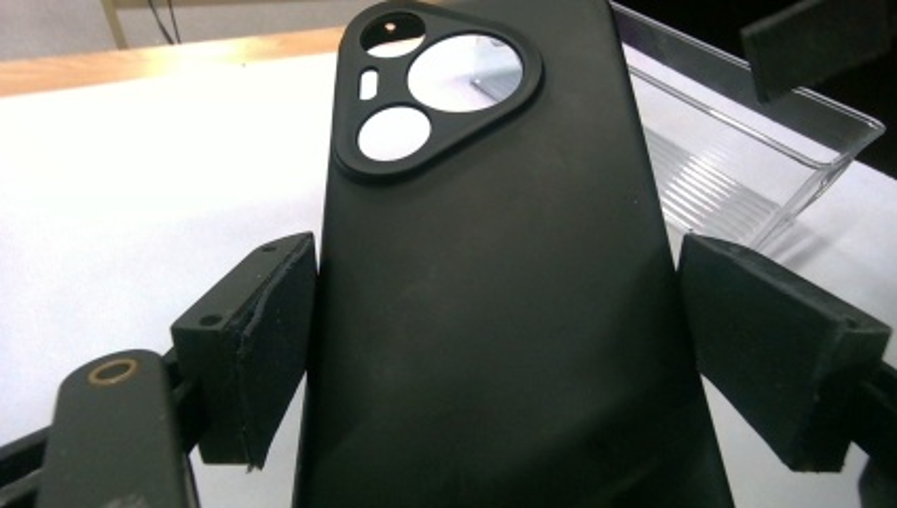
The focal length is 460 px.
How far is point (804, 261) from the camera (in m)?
0.282
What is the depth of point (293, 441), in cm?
16.5
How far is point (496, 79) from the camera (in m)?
0.398
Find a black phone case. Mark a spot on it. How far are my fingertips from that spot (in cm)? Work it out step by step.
Where the fingertips would meet: at (489, 262), depth ≈ 11.2 cm
Black phone case: at (506, 392), depth ≈ 8.0 cm
Forward = object depth - fingertip depth = 8.0 - 11.2 = -3.2 cm
Right of the fingertips ≈ 0.0 cm
Down from the fingertips ≈ 2.2 cm
Total distance = √(forward² + right² + down²) = √((-3.2)² + 0.0² + 2.2²) = 3.9 cm
